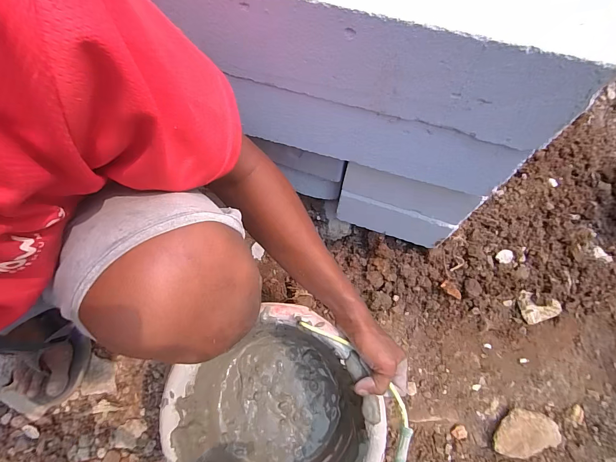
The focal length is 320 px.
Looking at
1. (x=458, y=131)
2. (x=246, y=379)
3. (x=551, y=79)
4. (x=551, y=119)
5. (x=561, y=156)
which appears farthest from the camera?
(x=561, y=156)

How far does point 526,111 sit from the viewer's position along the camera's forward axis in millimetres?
283

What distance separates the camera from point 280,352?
0.56 m

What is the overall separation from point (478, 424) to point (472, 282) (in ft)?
0.84

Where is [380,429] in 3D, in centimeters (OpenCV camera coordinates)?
(9.3, 25.3, 40.9)

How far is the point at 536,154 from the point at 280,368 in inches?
26.97

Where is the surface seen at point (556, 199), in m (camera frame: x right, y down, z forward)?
(0.510, -0.064, 0.660)

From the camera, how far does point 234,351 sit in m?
0.54

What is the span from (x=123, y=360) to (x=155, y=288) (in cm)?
56.7

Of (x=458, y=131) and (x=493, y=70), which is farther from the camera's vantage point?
(x=458, y=131)

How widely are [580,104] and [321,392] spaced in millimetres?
506

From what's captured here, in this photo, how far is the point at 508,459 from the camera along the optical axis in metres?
0.57

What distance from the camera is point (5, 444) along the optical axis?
561 mm

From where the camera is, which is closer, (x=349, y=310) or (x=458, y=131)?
(x=458, y=131)

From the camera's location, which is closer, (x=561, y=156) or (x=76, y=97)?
(x=76, y=97)

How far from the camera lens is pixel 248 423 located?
50.9 cm

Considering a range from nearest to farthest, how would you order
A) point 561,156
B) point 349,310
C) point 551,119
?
point 551,119 < point 349,310 < point 561,156

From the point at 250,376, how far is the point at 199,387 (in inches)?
3.39

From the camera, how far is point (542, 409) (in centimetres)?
59.4

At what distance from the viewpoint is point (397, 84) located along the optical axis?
0.30 meters

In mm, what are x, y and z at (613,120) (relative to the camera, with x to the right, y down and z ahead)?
(823, -298, 866)

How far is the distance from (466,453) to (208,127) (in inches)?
26.59

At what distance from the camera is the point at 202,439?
1.492 ft
